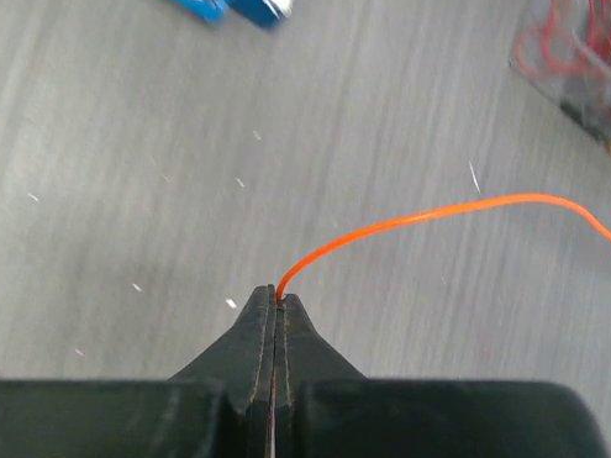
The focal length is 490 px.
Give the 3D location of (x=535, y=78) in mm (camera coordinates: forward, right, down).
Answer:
(459, 212, -139)

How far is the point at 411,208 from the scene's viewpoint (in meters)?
0.391

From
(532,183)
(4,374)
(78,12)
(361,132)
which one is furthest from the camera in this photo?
(532,183)

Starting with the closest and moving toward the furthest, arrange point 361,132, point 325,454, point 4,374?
point 325,454
point 4,374
point 361,132

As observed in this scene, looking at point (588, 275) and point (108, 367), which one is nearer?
point (108, 367)

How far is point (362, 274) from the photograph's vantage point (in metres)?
0.369

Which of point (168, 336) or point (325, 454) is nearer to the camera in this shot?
point (325, 454)

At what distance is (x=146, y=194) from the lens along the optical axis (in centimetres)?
29.4

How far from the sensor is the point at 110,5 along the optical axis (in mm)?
286

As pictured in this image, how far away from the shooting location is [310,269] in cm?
34.9

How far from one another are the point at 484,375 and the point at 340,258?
0.185 meters

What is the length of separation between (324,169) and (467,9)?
203 millimetres

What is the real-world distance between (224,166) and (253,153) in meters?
0.023

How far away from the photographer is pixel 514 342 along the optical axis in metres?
0.447

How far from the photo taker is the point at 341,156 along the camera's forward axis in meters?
0.361

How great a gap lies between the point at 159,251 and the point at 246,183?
73 mm

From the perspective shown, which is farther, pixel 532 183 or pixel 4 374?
pixel 532 183

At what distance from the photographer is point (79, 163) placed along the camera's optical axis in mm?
277

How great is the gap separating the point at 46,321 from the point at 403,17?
1.108ft

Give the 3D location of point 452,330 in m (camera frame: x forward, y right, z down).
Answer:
(0.411, 0.124, 0.086)

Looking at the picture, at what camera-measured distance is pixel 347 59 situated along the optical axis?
1.196 ft

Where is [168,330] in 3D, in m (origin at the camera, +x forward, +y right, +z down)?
(0.299, -0.087, 0.064)

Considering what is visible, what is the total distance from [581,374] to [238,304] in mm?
380
